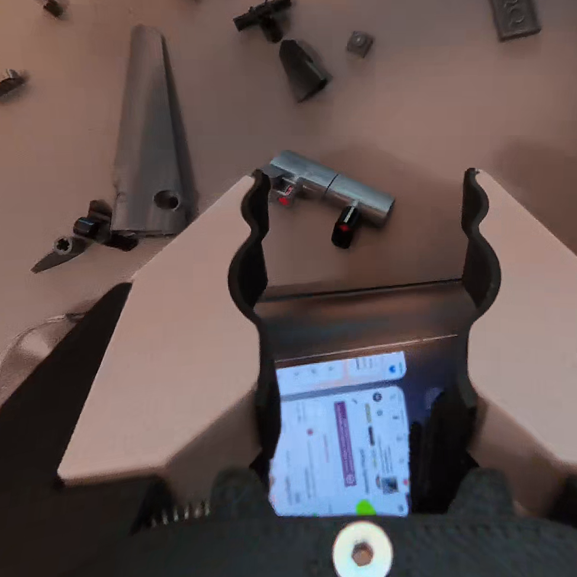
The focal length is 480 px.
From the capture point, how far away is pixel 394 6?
172 millimetres

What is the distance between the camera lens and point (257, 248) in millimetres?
105

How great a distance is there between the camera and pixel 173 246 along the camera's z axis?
0.346ft

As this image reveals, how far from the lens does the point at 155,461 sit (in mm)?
69

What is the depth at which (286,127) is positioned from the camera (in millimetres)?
184

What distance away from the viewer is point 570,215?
0.535 feet
